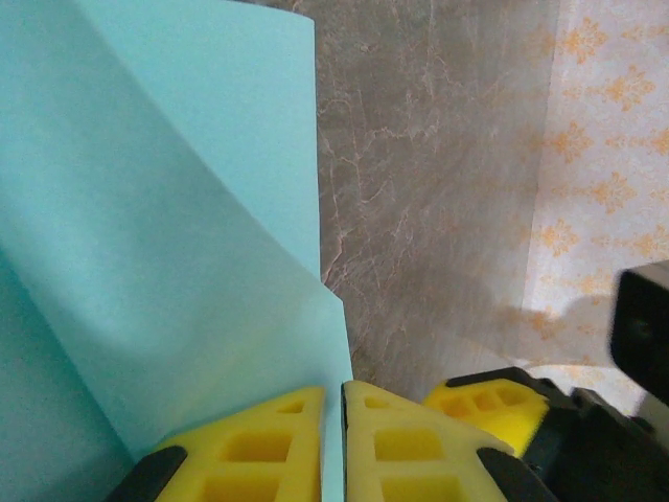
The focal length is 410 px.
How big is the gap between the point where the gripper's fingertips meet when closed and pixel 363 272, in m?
0.050

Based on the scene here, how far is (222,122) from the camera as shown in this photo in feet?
0.226

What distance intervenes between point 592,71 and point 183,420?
0.703m

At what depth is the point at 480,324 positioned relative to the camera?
33.2cm

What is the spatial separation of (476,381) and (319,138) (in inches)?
5.06

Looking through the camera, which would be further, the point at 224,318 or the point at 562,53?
the point at 562,53

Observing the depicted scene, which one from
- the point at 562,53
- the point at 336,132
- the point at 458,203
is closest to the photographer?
the point at 336,132

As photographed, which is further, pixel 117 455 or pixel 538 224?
pixel 538 224

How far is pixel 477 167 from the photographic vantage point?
25.2 cm

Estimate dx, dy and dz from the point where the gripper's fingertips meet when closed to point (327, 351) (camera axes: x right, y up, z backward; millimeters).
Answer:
(-2, 11, -3)

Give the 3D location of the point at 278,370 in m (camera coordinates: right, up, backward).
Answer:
(-0.010, -0.024, -0.083)

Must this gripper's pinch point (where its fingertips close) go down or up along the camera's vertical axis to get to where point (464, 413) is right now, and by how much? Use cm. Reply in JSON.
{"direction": "down", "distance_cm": 2.9}

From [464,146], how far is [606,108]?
49.6 centimetres

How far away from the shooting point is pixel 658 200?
0.553m

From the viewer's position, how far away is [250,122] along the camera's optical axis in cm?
7.5

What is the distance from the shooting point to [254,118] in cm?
7.6

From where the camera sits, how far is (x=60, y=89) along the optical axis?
4.8 cm

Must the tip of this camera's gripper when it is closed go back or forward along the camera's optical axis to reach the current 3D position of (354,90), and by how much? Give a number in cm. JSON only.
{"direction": "forward", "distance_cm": 2.1}

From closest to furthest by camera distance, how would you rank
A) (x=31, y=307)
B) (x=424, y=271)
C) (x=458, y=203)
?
(x=31, y=307), (x=424, y=271), (x=458, y=203)

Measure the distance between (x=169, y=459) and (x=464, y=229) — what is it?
21.5cm

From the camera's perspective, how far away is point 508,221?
0.387m

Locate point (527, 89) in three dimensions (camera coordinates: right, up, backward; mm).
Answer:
(188, 155, -388)

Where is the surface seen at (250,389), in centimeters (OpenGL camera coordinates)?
(-1.5, -2.6, -7.8)

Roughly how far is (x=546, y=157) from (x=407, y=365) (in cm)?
55.5

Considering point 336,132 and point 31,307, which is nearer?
point 31,307

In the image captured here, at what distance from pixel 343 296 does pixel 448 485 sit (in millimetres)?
71

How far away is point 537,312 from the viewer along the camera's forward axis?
0.647m
